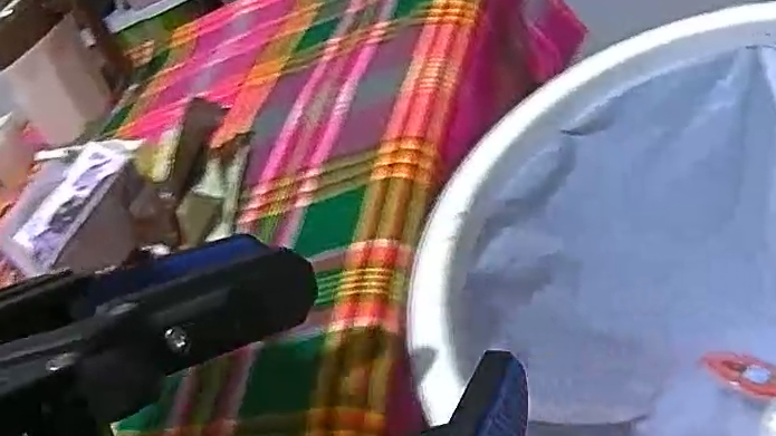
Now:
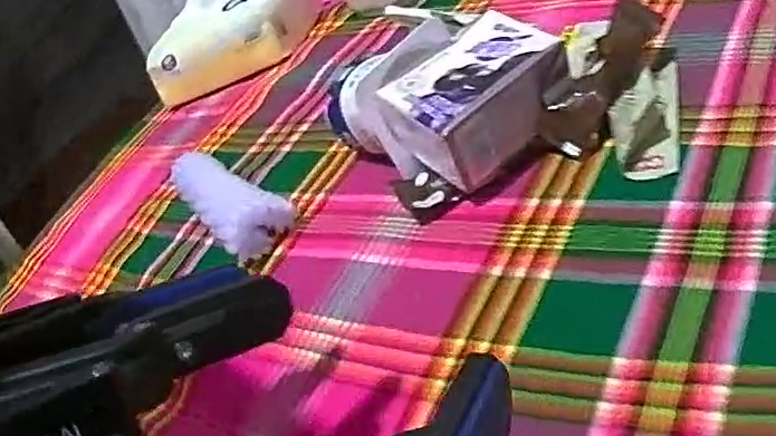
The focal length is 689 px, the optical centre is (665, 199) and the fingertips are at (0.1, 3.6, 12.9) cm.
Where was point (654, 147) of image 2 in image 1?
[213, 233]
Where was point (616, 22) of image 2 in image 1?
[186, 125]
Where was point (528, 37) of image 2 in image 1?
[109, 161]
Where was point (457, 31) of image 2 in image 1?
[69, 167]
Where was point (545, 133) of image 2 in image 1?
[139, 241]
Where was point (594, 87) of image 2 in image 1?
[168, 190]
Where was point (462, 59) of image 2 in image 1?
[68, 193]
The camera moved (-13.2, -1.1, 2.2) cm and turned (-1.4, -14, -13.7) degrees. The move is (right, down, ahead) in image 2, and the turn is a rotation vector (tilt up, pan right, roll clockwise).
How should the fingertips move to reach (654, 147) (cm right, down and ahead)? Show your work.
Match in image 1: (213, 233)
Lens distortion: too large to triangulate
Depth ≈ 29.2 cm
Right of the camera = (x − centre x) × depth / focal length = (654 − 665) × 29.2 / 689 = -0.5 cm
Down from the camera = (y − centre y) × depth / focal length = (147 − 199) × 29.2 / 689 = -2.2 cm
From the fingertips = (right, down, depth) − fingertips = (-0.5, -2.2, 29.2) − (0.1, 3.6, 12.9) = (-0.6, -5.8, 16.3) cm
Between the fingers? no
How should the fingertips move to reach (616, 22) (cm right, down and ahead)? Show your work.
Match in image 1: (186, 125)
Lens distortion: too large to triangulate
Depth ≈ 31.6 cm
Right of the camera ≈ -2.3 cm
Down from the camera ≈ -8.3 cm
From the fingertips = (right, down, depth) − fingertips = (-2.3, -8.3, 31.6) − (0.1, 3.6, 12.9) = (-2.4, -11.9, 18.7) cm
Between the fingers? no
